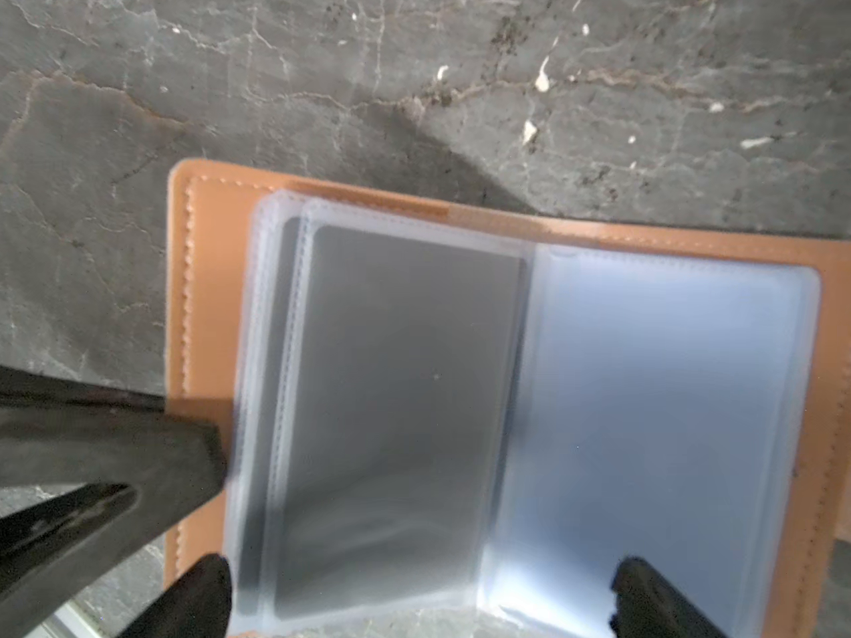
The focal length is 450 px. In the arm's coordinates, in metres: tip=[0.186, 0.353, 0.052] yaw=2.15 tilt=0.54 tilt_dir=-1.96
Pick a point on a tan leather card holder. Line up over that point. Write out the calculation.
Tan leather card holder: at (206, 307)
Spot straight below the gripper: (451, 521)
Gap right in the image ≈ -0.039 m
Gap up in the image ≈ 0.053 m
Image right, in the arm's axes = (cos(yaw), sin(yaw)) = (cos(2.15), sin(2.15)) = (-0.547, 0.837)
Image up, in the arm's axes = (-sin(yaw), cos(yaw)) = (-0.837, -0.547)
Move = gap right · image right + gap up · image up = -0.039 · (-0.547, 0.837) + 0.053 · (-0.837, -0.547) = (-0.023, -0.062) m
Goal = tip + move = (0.186, 0.353) + (-0.023, -0.062) = (0.163, 0.291) m
Distance to move = √((-0.023)² + (-0.062)²) = 0.066 m
Already lined up (within 0.02 m)? 0.066 ≥ 0.02, so no
